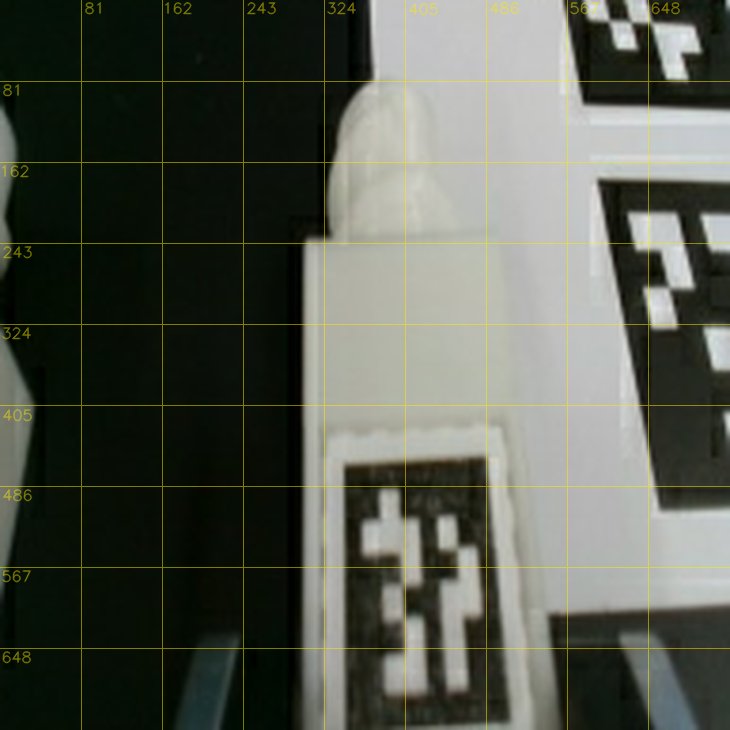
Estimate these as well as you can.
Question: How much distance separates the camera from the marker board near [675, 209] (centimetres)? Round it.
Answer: roughly 14cm

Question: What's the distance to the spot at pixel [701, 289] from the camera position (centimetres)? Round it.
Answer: roughly 13cm

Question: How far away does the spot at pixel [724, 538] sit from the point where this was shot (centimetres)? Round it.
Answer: roughly 11cm

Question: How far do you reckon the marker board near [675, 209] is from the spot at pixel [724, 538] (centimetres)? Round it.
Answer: roughly 5cm

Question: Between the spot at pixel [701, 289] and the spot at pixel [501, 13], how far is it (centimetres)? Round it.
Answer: roughly 6cm

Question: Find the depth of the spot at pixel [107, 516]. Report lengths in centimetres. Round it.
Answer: roughly 11cm

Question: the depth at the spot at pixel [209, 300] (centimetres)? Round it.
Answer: roughly 12cm

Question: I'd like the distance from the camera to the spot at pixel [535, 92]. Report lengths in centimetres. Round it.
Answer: roughly 15cm

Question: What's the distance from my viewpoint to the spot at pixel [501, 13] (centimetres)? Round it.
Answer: roughly 16cm

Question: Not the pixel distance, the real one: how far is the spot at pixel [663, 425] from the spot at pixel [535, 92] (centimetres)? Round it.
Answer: roughly 6cm

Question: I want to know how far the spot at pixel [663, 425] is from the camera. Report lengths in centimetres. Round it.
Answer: roughly 12cm

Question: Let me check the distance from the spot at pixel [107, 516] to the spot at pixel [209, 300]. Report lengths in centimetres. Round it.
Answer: roughly 3cm

